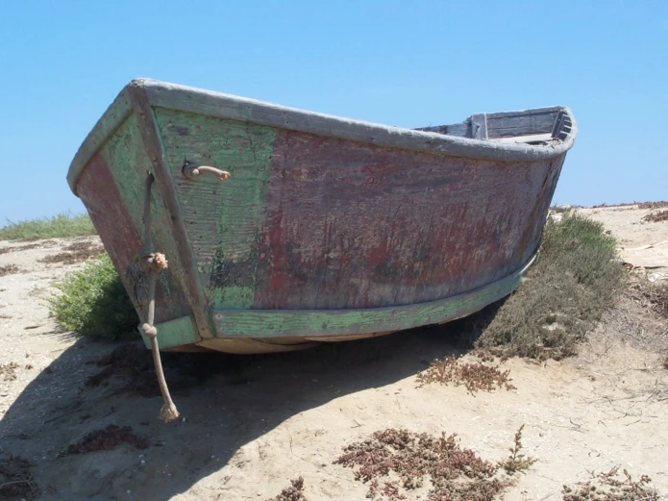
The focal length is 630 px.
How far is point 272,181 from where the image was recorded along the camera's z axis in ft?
11.5

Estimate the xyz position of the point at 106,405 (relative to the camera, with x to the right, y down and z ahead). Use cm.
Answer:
(-166, 112, 459)

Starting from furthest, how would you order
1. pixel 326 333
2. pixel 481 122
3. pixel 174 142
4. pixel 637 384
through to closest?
1. pixel 481 122
2. pixel 637 384
3. pixel 326 333
4. pixel 174 142

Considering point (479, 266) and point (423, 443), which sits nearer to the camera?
point (423, 443)

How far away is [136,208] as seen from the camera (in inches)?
147

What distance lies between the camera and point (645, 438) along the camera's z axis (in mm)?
3841

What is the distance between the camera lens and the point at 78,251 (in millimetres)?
11214

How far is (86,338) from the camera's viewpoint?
5985 mm

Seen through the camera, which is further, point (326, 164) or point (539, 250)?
point (539, 250)

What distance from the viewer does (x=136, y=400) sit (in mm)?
4568

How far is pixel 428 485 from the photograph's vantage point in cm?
340

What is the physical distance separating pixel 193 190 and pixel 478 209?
226 centimetres

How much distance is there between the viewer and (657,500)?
3.14m

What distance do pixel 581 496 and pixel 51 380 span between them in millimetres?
4111

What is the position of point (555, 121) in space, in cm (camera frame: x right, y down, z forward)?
(287, -167, 823)

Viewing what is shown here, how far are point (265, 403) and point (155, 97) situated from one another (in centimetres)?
220

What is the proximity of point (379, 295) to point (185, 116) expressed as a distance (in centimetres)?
176

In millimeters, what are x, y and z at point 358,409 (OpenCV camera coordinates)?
(157, 1036, 4138)

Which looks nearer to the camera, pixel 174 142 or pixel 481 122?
pixel 174 142

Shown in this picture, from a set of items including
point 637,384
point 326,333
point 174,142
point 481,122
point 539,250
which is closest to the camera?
point 174,142

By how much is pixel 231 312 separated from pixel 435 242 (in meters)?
1.61

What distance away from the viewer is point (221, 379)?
4774mm

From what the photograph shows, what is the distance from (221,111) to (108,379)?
2774mm
